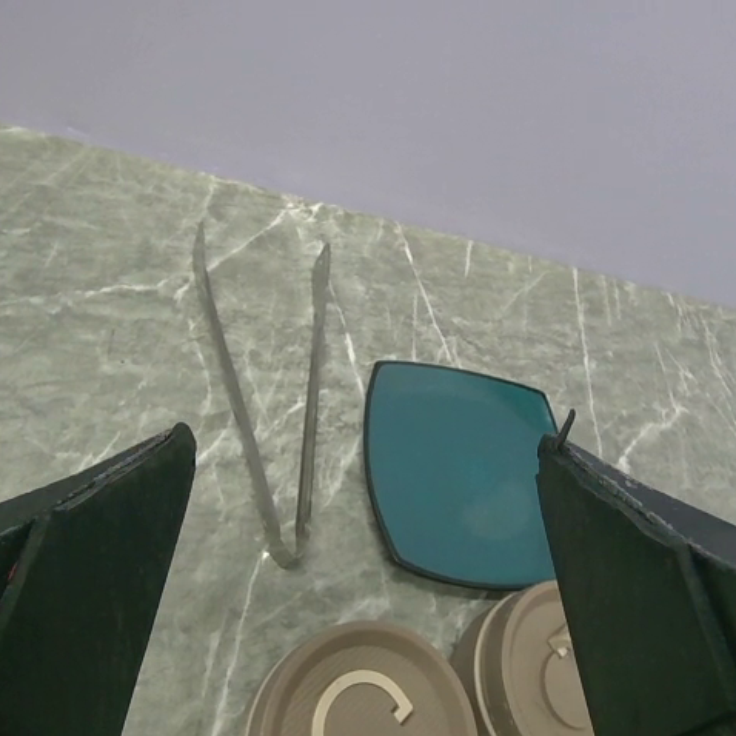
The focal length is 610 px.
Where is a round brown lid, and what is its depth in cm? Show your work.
Position in the image: (364, 678)
Opposite edges: (265, 680), (458, 680)
Size in the image = 458 − 265 = 193 px
Real size ≈ 10.2 cm
Depth = focal length × real size / size in the image = 610 × 10.2 / 193 = 32.2 cm
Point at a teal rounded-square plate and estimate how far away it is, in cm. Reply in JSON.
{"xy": [453, 434], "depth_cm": 48.6}
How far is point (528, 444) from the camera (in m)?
0.515
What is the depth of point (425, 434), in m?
0.473
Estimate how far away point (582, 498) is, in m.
0.115
